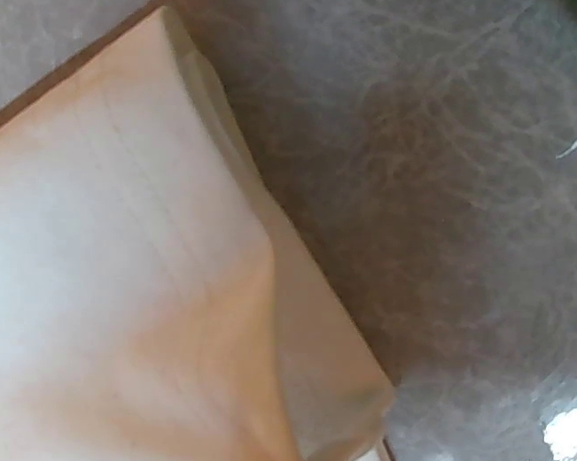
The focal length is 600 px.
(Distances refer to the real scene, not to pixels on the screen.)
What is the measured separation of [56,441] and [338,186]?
0.291ft

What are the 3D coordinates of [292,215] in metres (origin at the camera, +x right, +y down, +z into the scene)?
(0.001, -0.003, 0.112)

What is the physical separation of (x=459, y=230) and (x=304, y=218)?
0.029m

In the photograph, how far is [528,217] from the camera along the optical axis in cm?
10.4

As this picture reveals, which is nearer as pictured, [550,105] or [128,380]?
[550,105]

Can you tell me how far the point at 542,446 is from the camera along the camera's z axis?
0.109 m

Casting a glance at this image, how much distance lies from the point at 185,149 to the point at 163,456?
66 millimetres

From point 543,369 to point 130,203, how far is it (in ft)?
0.288

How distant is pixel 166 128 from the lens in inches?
4.36

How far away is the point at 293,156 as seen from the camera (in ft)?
0.364

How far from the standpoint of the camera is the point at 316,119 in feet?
0.358

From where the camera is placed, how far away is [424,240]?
0.355 ft

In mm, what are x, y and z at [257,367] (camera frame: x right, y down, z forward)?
(-6, 26, 111)

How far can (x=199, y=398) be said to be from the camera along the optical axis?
118 mm

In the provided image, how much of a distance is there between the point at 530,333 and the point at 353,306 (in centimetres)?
3.5

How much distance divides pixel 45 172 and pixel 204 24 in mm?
46

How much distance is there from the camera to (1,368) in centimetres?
12.7

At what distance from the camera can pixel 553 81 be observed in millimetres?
99

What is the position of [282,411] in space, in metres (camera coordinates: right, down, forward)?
(-0.001, 0.034, 0.108)
